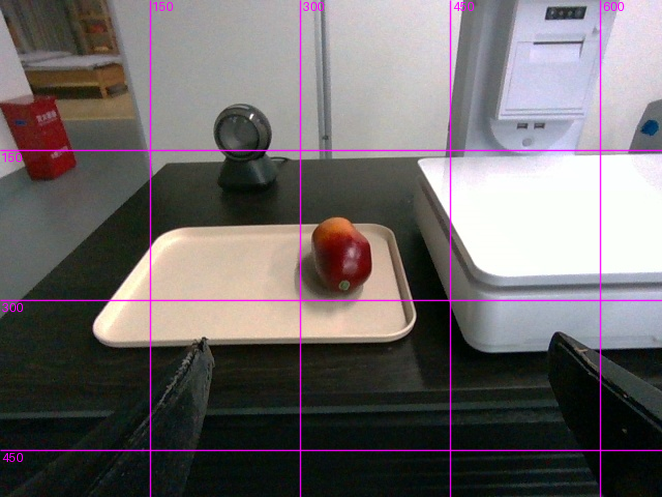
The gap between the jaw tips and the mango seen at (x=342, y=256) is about 32 cm.
